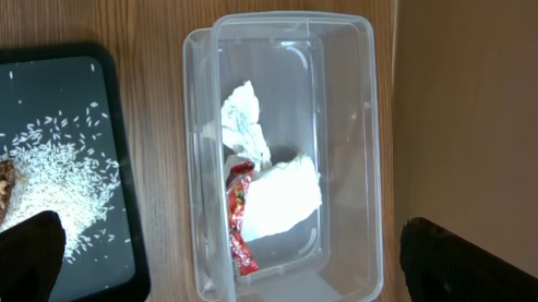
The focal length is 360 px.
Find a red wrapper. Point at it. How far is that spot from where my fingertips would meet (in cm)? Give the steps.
Where the fingertips would meet: at (232, 232), depth ~ 9.5 cm
Red wrapper: at (239, 178), depth ~ 37.4 cm
Forward = object depth - fingertip depth = 37.4 - 9.5 = 27.9 cm
Right of the fingertips ~ 0.5 cm
Down from the fingertips ~ 4.1 cm
Total distance = sqrt(forward**2 + right**2 + down**2) = sqrt(27.9**2 + 0.5**2 + 4.1**2) = 28.2 cm
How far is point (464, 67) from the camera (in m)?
0.473
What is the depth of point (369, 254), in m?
0.409
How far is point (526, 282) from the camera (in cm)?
6.1
